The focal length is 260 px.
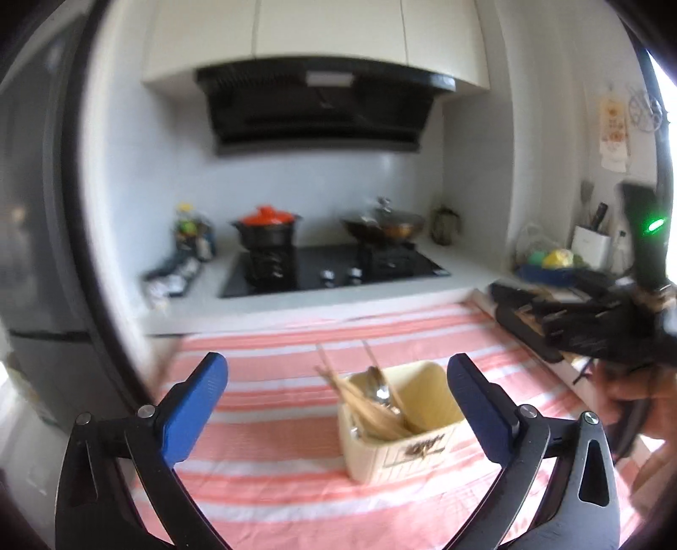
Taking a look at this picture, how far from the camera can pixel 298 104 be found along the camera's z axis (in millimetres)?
790

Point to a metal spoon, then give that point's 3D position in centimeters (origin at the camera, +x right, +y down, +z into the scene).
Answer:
[379, 387], at (5.9, 14.6, 33.2)

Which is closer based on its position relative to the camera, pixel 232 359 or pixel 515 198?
pixel 232 359

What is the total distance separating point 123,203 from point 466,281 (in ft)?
3.524

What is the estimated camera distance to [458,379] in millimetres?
96

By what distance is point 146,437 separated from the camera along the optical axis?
0.052m

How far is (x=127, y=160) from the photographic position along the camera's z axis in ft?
1.652

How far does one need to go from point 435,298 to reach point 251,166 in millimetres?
893

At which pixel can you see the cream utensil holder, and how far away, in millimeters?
(402,427), 306 millimeters

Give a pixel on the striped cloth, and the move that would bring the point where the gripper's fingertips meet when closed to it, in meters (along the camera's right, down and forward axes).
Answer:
(271, 381), offset (-0.131, 0.170, 0.361)

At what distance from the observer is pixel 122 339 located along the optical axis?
517 mm

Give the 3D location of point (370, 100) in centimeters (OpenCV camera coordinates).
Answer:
(13.2, -68.5, 82.0)

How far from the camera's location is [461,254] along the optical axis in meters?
1.045

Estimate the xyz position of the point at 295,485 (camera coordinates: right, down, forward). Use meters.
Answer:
(-0.059, 0.297, 0.289)

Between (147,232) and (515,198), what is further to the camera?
(515,198)

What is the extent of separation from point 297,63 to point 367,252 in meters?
0.707

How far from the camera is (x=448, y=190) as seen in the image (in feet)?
3.751

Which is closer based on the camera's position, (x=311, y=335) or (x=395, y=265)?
(x=311, y=335)

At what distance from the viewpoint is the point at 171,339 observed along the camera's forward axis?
62.7 centimetres

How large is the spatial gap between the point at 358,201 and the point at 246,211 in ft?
1.662
